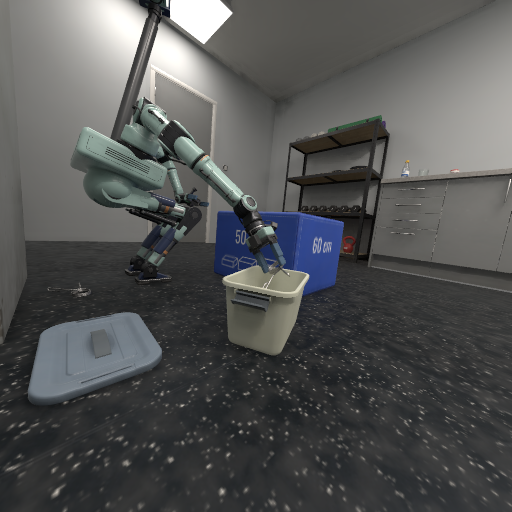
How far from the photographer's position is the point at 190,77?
2.690m

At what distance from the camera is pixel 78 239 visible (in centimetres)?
218.0

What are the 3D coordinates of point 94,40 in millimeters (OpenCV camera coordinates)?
(-1584, -2113, 2020)

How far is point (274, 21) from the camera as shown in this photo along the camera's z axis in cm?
230.0

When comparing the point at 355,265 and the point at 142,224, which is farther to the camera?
the point at 142,224

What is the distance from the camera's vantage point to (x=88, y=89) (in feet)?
6.717

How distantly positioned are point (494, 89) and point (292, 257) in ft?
9.201

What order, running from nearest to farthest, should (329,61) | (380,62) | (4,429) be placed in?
(4,429) < (380,62) < (329,61)

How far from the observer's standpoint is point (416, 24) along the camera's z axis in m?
2.194

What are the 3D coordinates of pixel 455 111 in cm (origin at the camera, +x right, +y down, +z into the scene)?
(206.1, -149.2, 212.8)

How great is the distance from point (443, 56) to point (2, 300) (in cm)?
379.7

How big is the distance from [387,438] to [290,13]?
3.439m

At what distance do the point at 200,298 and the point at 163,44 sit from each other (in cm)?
320.1

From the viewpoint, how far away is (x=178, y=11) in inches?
88.83

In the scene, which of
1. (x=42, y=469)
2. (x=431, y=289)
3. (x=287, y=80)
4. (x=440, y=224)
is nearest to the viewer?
(x=42, y=469)

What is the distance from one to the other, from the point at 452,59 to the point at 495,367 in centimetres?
313.2

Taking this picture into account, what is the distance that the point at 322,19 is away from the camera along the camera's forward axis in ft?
7.321

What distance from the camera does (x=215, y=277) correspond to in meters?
1.234

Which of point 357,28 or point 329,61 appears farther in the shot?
point 329,61

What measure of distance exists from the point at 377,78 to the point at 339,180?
4.155 ft

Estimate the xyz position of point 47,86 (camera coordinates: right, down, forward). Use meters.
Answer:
(-1.882, -1.530, 1.860)

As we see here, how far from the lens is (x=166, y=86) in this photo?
8.260 ft
